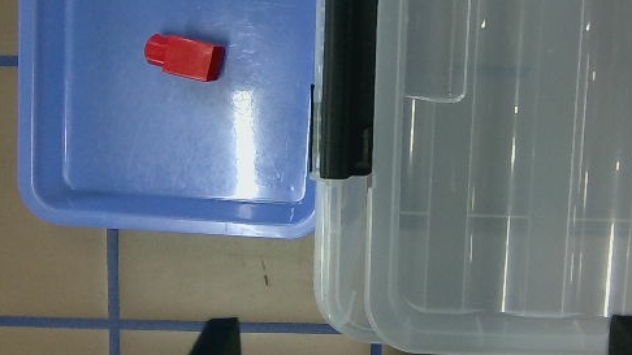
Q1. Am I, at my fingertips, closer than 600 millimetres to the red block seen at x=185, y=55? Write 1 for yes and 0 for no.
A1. 1

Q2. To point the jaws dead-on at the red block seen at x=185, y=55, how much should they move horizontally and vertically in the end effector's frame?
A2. 174 millimetres left; 64 millimetres up

